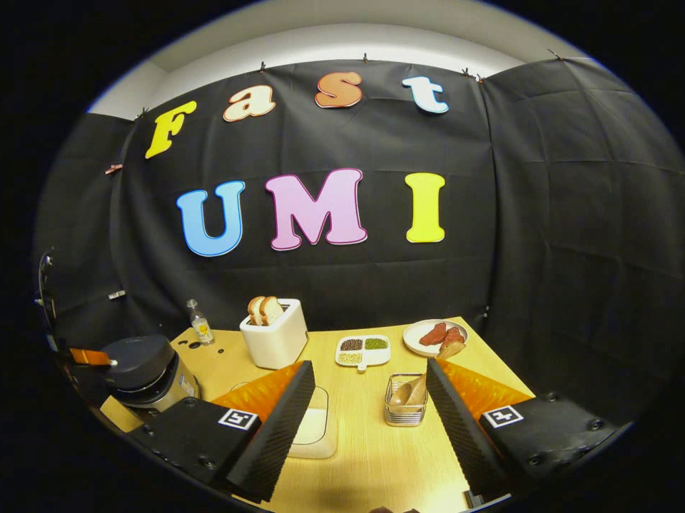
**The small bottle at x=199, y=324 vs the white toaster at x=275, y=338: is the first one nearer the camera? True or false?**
False.

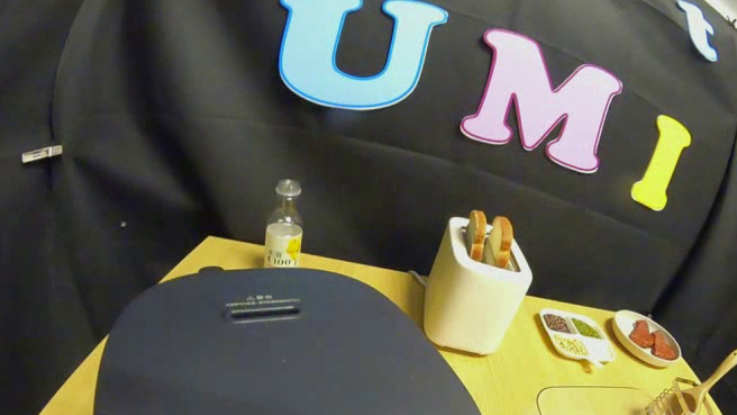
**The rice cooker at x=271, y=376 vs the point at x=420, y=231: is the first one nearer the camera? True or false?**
True.

